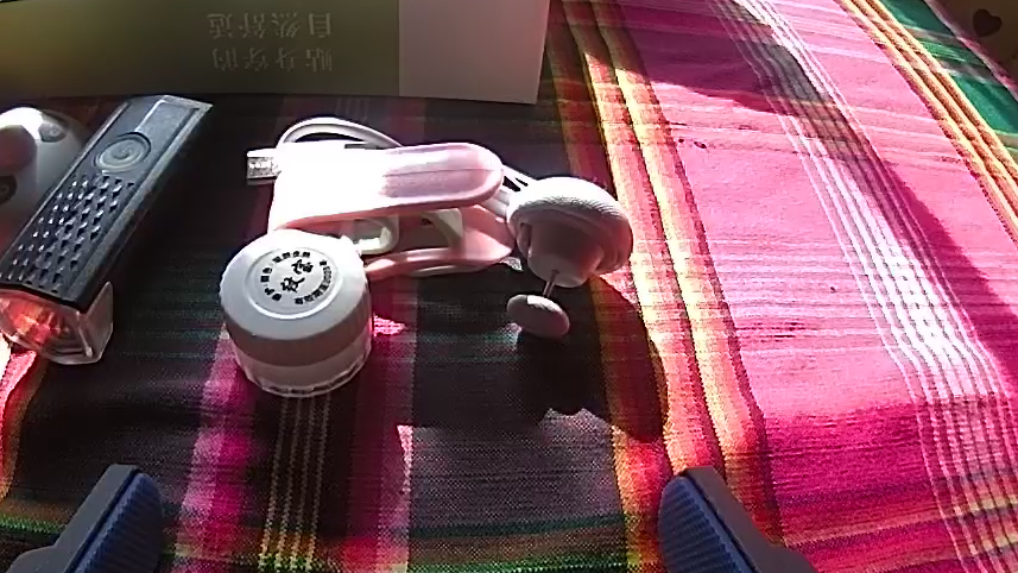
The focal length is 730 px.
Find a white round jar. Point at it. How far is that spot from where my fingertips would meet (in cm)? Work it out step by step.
Where the fingertips would meet: pixel (409, 486), depth: about 12.9 cm
White round jar: pixel (298, 309), depth: about 12.4 cm
Ahead = object depth - fingertip depth = 12.4 - 12.9 = -0.5 cm
Right of the fingertips: about -1.9 cm
Down from the fingertips: about -3.2 cm
Straight-line distance = sqrt(ahead^2 + right^2 + down^2) = sqrt((-0.5)^2 + (-1.9)^2 + (-3.2)^2) = 3.8 cm
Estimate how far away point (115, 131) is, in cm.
15.5
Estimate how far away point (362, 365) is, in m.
0.136
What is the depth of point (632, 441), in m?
0.126
